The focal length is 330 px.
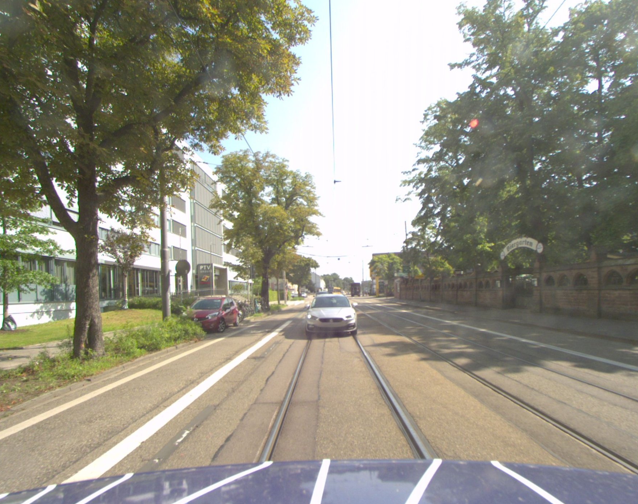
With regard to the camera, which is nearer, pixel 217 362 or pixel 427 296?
pixel 217 362

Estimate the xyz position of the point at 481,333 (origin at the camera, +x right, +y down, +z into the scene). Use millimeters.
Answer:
(5688, 2857, 11020)

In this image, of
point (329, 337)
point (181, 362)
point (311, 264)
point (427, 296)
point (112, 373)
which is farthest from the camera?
point (311, 264)

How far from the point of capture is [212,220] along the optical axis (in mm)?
50259

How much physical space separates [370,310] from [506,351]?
59.8 feet

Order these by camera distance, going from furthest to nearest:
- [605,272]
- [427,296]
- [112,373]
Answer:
[427,296] > [605,272] > [112,373]

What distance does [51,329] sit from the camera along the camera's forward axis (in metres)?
15.4

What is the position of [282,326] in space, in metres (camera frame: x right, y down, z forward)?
(-1.81, 3.73, 16.04)

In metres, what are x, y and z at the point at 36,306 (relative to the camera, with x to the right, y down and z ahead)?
(-15.33, 3.01, 18.02)

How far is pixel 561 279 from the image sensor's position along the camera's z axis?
14466 mm

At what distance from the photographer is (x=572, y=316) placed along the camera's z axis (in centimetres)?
1354

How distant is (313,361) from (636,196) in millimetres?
15023

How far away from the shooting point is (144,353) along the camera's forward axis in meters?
8.68

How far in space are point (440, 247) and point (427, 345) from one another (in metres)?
28.5

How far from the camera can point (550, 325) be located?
12161 millimetres

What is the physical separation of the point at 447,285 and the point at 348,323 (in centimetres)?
2103

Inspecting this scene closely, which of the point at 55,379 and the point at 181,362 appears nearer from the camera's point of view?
the point at 55,379

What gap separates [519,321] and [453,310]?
841 centimetres

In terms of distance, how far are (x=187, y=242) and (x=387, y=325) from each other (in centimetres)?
3430

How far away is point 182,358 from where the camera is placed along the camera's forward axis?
8603 mm

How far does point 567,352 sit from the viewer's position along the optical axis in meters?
7.52

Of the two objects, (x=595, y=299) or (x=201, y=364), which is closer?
(x=201, y=364)

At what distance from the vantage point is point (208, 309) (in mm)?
15567
